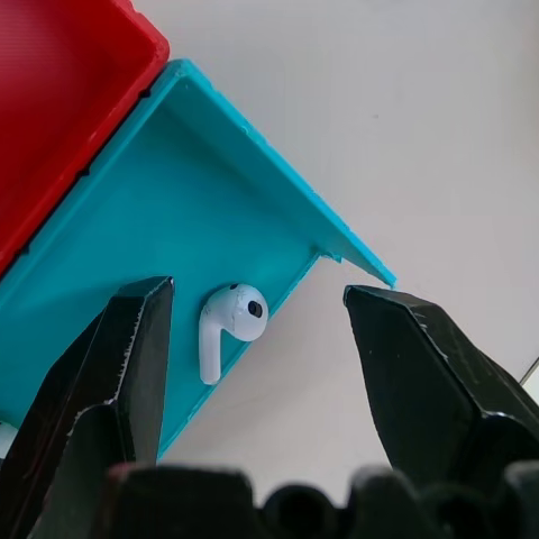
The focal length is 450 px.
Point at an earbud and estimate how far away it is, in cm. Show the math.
Location: (229, 323)
Edge pixels: (199, 355), (258, 290)
Apparent size = sqrt((258 - 199)^2 + (355 - 290)^2) = 88 px
Actual size ≈ 2.4 cm
Depth = focal length * actual size / apparent size = 450 * 2.4 / 88 = 12.3 cm
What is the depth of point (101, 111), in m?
0.077
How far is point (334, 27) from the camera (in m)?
0.112
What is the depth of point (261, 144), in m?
0.081
